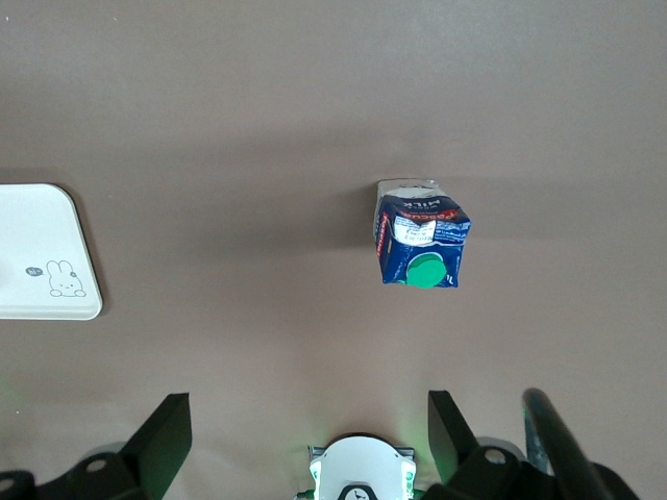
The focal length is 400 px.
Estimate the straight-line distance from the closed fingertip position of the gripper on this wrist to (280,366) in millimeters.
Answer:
512

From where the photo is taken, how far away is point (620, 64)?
44.7 cm

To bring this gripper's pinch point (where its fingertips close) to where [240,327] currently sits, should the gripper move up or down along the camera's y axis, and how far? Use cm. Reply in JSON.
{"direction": "down", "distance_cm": 5.9}

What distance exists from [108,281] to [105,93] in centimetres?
27.8

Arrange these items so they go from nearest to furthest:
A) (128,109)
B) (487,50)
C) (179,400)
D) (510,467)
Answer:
(510,467) < (179,400) < (487,50) < (128,109)

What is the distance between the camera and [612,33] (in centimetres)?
43.7

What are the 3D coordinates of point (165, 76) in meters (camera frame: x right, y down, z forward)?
(-0.210, -0.216, 0.493)

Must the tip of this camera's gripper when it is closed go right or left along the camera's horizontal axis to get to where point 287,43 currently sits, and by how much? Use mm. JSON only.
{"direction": "left", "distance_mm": 46}

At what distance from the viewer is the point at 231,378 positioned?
67.4cm

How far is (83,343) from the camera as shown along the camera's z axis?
67.1cm

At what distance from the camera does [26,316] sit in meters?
0.653

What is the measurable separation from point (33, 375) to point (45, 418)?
102 millimetres

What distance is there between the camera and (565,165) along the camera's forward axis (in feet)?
1.622

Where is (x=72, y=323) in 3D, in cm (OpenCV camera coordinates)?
(-43.3, 11.8, 65.6)

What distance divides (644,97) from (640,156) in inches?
2.70

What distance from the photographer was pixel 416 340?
2.014 feet

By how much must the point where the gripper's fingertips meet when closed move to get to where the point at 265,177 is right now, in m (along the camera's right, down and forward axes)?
(-0.083, -0.158, 0.369)

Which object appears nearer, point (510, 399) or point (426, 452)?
point (510, 399)

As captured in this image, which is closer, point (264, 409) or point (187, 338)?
point (187, 338)

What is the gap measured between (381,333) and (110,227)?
0.428m

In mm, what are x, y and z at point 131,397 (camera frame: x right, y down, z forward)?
(-363, 259, 711)

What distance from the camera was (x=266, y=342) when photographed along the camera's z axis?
2.091 ft

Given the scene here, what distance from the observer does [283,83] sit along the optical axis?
48.5cm

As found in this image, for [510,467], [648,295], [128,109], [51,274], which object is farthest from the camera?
[51,274]

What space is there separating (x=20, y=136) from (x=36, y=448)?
618 mm

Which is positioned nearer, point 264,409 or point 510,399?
point 510,399

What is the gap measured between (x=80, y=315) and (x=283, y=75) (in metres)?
0.492
